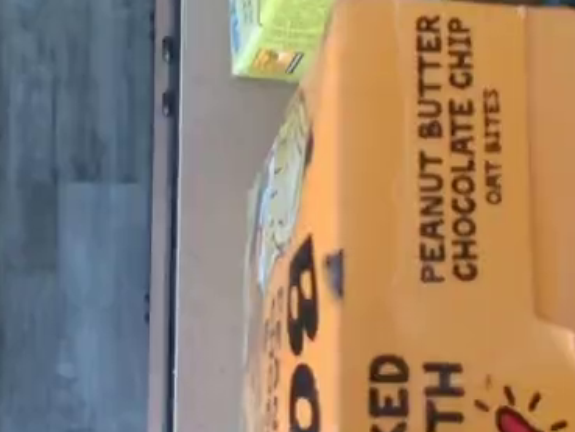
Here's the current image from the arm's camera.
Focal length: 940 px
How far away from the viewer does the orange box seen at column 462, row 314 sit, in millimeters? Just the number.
155

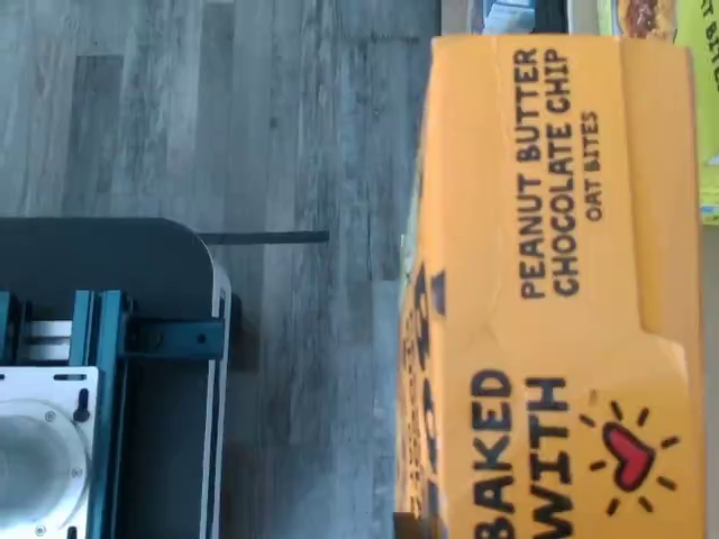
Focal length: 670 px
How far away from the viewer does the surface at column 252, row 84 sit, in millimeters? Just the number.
1134

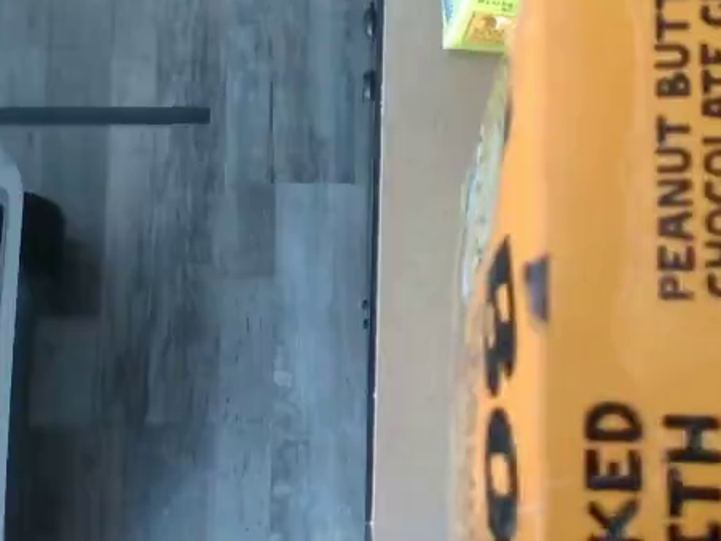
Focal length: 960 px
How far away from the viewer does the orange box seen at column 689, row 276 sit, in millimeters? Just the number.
112

